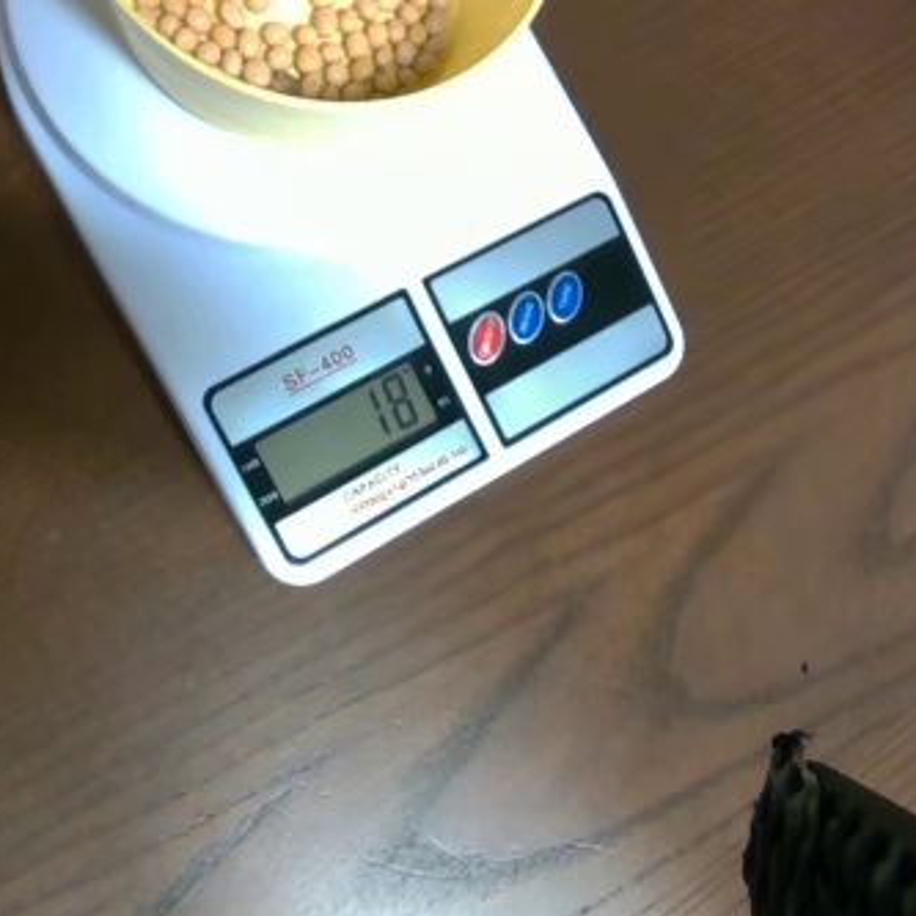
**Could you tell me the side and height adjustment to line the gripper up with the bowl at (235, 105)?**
2.4cm left, 6.2cm up

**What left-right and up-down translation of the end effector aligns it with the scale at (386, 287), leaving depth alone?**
1.2cm right, 1.3cm up

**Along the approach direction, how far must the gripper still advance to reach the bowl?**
15.0cm

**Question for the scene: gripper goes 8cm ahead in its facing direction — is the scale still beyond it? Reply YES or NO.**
YES

